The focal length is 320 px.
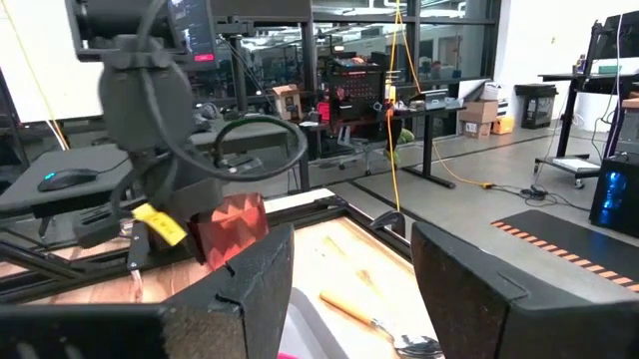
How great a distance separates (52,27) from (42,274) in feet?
7.902

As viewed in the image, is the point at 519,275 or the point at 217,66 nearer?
the point at 519,275

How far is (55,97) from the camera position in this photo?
2.225m

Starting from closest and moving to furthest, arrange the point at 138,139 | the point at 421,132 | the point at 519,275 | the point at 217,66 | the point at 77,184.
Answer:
the point at 519,275, the point at 138,139, the point at 77,184, the point at 217,66, the point at 421,132

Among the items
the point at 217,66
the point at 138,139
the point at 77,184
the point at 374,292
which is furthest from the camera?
the point at 217,66

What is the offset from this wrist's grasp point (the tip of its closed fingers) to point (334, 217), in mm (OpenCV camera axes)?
(10, 67, 612)

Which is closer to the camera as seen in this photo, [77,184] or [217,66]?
[77,184]

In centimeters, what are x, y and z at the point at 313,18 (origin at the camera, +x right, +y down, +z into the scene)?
(-15.0, -186.6, 374.2)

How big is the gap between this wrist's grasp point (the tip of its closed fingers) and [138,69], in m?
0.225

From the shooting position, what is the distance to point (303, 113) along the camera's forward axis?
2788 millimetres

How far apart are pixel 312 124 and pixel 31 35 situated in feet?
6.301

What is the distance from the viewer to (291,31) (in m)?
3.517

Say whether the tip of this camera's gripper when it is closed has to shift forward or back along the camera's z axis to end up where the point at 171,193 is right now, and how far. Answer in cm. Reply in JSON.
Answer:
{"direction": "forward", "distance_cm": 19.1}

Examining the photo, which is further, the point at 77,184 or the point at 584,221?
the point at 584,221

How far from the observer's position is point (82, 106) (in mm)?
2305

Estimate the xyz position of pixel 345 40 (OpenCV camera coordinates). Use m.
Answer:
(0.246, -1.714, 3.987)

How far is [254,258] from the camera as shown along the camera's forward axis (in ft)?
0.250

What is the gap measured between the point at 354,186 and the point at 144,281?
9.647 ft

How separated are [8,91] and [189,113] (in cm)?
282.1

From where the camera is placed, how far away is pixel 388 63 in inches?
97.87

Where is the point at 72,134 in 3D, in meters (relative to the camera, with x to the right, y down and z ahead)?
(-2.068, -0.368, 2.612)

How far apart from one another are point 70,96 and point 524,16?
5592 mm

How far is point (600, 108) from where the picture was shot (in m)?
3.510

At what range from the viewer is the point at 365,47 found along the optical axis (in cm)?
409.7

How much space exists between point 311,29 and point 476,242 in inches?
105.78

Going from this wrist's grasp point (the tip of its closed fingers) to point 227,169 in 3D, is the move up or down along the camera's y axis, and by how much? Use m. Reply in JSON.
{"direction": "up", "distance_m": 0.029}

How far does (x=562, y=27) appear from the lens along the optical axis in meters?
4.334
